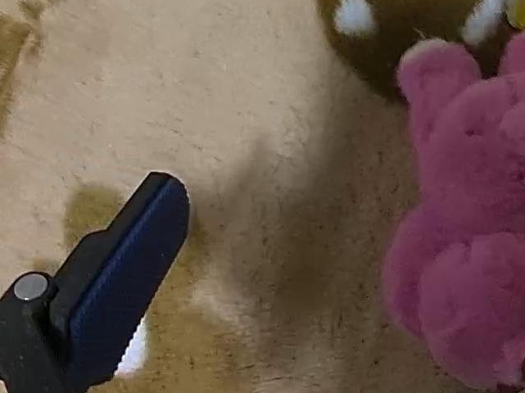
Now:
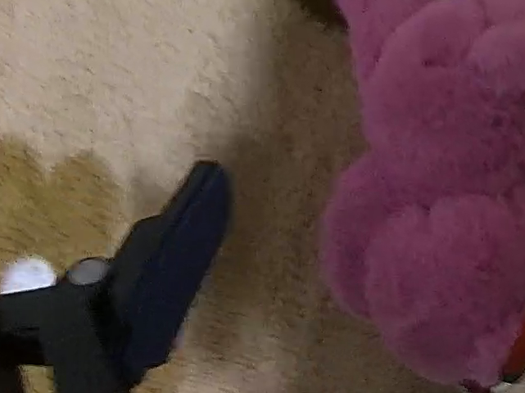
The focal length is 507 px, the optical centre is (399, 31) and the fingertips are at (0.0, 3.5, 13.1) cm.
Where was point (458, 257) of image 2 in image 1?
[488, 280]
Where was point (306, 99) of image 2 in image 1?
[370, 161]
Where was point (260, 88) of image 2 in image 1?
[333, 152]
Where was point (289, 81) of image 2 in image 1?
[357, 146]
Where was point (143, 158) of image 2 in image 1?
[230, 208]
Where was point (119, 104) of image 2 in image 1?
[206, 162]
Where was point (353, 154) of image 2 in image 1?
[410, 205]
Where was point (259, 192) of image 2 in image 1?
[329, 238]
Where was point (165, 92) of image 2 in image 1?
[250, 153]
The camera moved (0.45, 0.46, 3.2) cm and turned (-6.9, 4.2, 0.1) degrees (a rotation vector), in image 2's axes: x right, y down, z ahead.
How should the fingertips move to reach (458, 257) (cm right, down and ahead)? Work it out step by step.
Match in image 1: (488, 280)
Lens distortion: too large to triangulate
Depth by eye: about 9.1 cm
Right of the camera: about 1.1 cm
Down from the camera: about 4.4 cm
From the fingertips = (right, down, depth) - fingertips = (1.1, 4.4, 9.1) - (0.0, 3.5, 13.1) = (1.1, 0.9, -4.0) cm
Would closing now pinch that exact spot? maybe
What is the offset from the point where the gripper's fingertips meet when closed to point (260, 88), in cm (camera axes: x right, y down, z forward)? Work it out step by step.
Match in image 1: (333, 152)
Lens distortion: small
With the camera's turn undone = (333, 152) rotated by (6.9, -4.2, -0.1) degrees = (297, 90)
Shift in x = 297 - 260 = 37 px
Pixels from centre = 297 - 399 = -102 px
Depth = (focal length * move right - pixels from centre * move ahead) / shift = (507 * 0.45 - (-102) * 3.2) / 37 = (228.15 - (-326.4)) / 37 = 554.55 / 37 = 15.0 cm
Right of the camera: about -4.3 cm
Down from the camera: about 1.7 cm
From the fingertips = (right, down, depth) - fingertips = (-4.3, 1.7, 15.0) - (0.0, 3.5, 13.1) = (-4.3, -1.8, 1.9) cm
Would closing now pinch that exact spot? no
